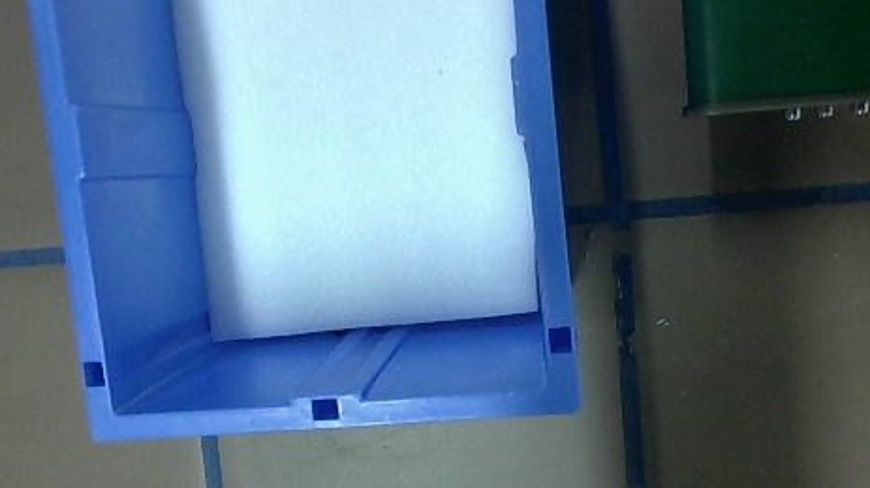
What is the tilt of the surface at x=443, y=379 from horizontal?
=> 89°.
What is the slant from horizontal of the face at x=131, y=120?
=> 88°.
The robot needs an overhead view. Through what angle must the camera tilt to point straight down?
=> 10°.
